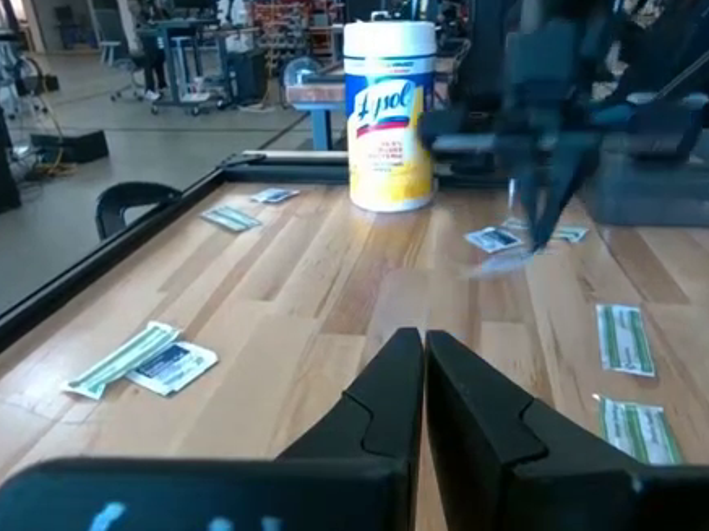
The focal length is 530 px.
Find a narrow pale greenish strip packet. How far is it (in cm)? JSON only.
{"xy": [635, 429], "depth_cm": 31.3}
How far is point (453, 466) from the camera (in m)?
0.082
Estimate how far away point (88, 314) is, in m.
0.450
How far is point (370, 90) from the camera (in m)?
0.587
